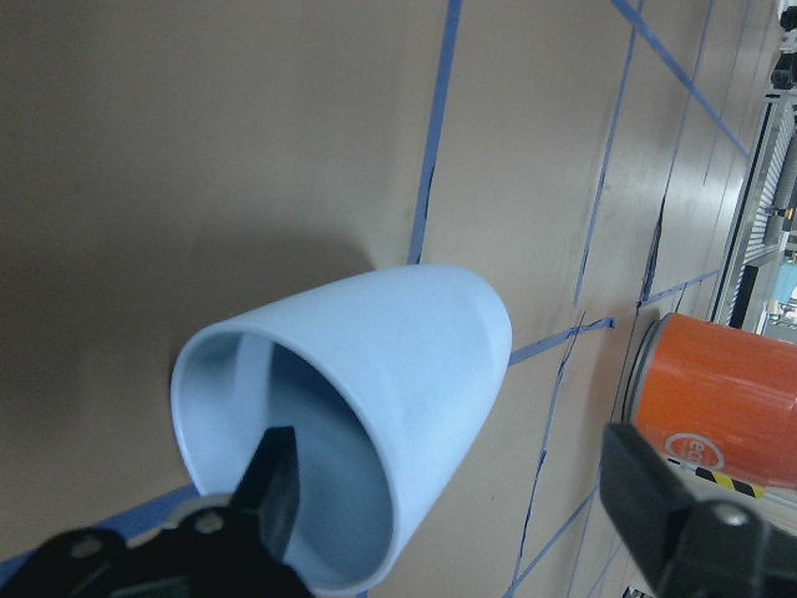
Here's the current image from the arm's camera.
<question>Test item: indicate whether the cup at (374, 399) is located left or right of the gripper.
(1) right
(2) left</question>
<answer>2</answer>
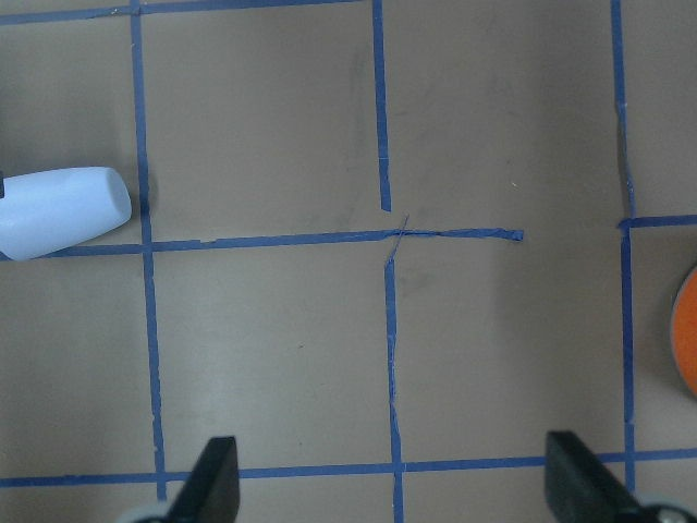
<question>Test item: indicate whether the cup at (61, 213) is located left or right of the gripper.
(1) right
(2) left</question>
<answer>2</answer>
